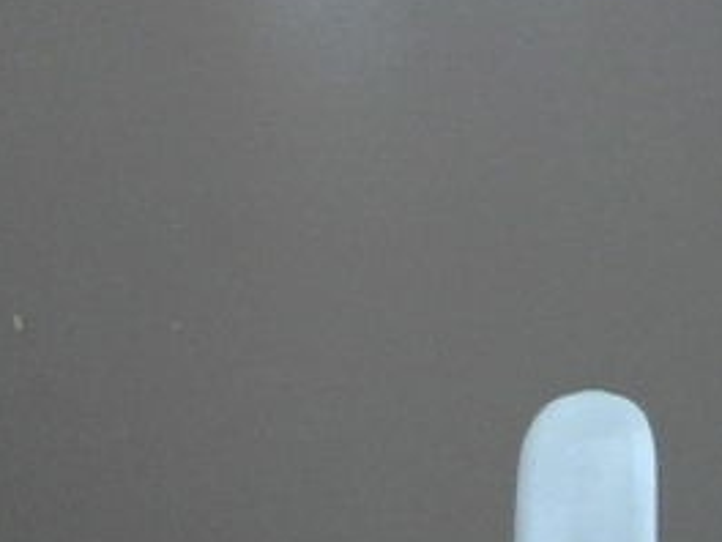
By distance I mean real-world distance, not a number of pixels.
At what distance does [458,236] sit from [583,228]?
34 mm

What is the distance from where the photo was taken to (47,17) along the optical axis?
328 millimetres

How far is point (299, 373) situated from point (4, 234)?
78 mm

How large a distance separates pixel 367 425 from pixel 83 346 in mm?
70

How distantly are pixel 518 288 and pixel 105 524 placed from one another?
0.11 meters

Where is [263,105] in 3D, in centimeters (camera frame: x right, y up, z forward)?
(-2.5, 4.3, 32.9)

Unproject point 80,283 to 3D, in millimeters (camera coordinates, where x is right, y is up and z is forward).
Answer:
(-67, -2, 317)

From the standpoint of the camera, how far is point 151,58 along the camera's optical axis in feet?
1.08

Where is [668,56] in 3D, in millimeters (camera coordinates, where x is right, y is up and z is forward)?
(85, 59, 344)

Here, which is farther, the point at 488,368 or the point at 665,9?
the point at 665,9

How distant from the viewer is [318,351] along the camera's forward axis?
0.32 meters

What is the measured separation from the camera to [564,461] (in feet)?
0.51

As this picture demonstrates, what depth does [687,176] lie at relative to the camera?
33.9cm

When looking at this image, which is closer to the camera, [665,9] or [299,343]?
[299,343]

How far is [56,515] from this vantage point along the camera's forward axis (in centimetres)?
30.7

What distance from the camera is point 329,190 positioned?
327 millimetres

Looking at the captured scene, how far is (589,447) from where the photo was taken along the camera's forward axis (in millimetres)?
153

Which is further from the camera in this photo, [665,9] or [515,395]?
[665,9]

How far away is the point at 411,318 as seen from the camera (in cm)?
32.4

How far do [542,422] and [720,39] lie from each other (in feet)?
0.73

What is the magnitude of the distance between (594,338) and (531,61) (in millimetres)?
76
